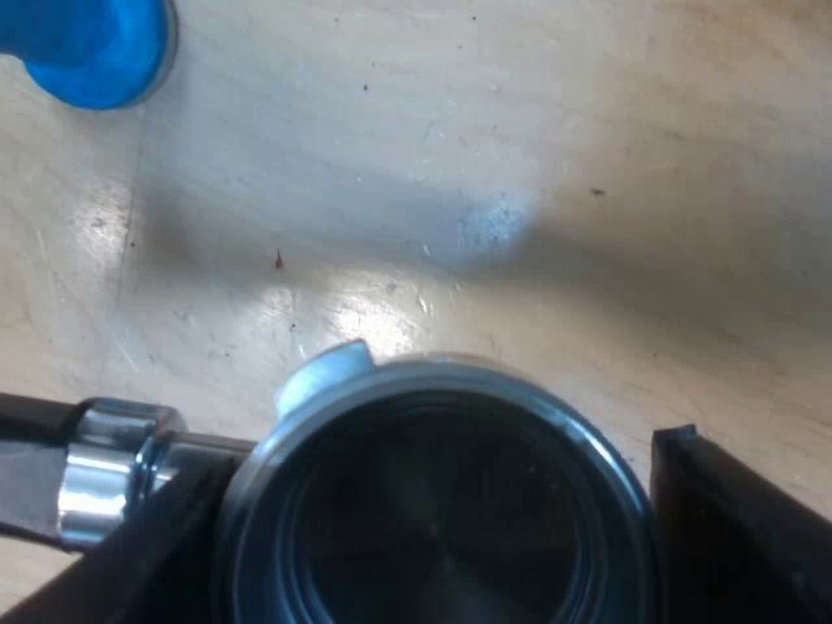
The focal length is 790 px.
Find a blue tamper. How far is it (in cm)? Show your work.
Position in the image: (98, 46)
Endpoints: (9, 55), (174, 55)
Apparent size = 174 − 9 = 165 px
Physical size ≈ 4.8 cm
Depth = focal length × physical size / apparent size = 790 × 4.8 / 165 = 23.0 cm
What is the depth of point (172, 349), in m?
0.271
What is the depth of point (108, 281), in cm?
27.1
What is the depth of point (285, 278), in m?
0.258
